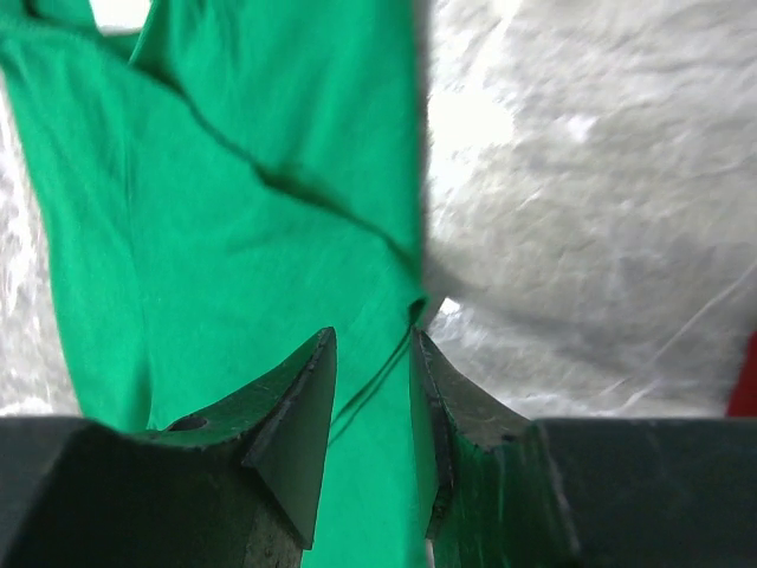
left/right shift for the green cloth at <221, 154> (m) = 0.065 to the left
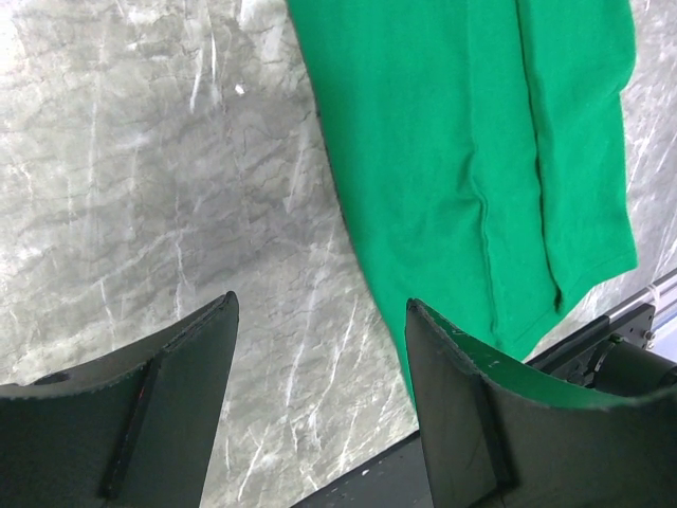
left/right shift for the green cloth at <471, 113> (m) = 0.083 to the right
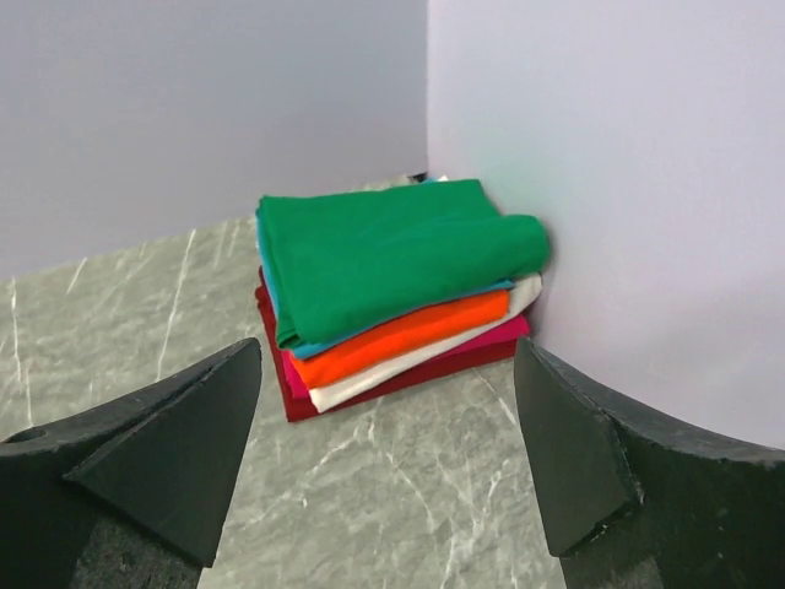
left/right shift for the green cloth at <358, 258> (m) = 0.039 to the left
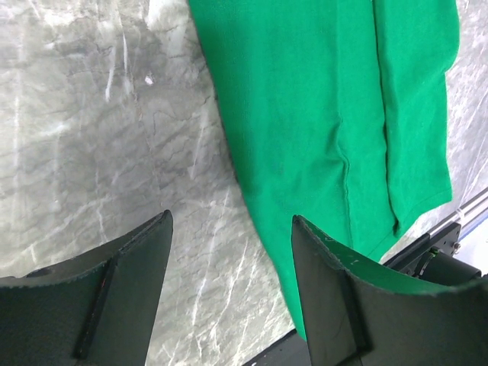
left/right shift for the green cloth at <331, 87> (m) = 0.068 to the right
